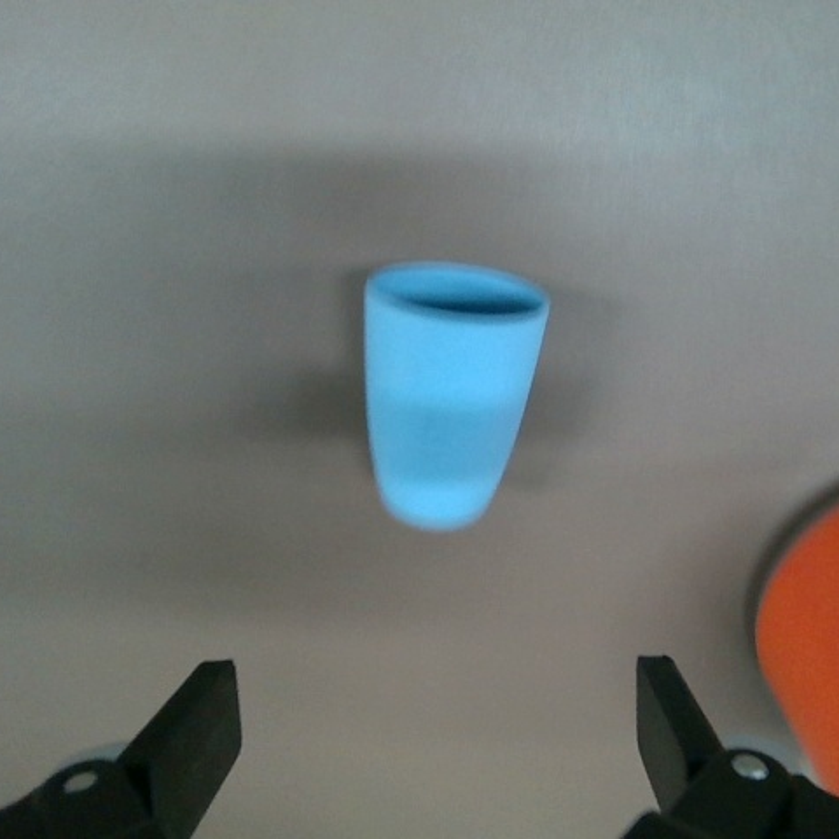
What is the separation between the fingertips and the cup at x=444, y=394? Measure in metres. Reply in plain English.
The gap from the gripper tips to the cup at x=444, y=394 is around 0.127 m.
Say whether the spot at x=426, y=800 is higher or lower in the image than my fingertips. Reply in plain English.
In the image, the spot at x=426, y=800 appears lower than the fingertips.
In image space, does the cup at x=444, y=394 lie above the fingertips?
Yes.
